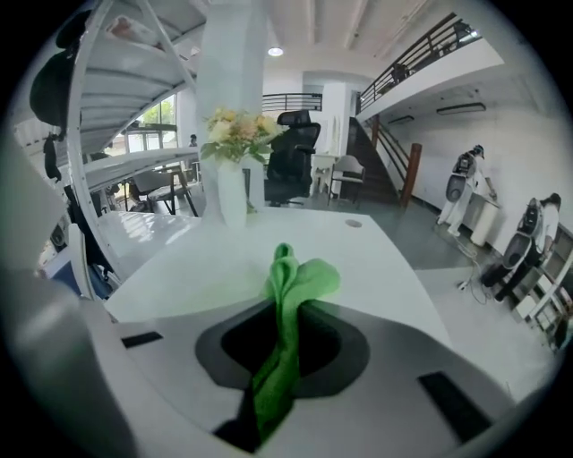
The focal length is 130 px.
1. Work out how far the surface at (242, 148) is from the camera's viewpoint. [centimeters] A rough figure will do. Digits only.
27
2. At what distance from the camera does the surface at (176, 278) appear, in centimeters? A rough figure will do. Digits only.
20
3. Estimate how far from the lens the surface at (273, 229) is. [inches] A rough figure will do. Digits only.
15
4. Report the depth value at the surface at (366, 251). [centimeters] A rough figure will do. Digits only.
29
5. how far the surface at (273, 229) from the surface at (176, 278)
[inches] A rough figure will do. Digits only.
10
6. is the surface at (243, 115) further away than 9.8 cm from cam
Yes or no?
Yes
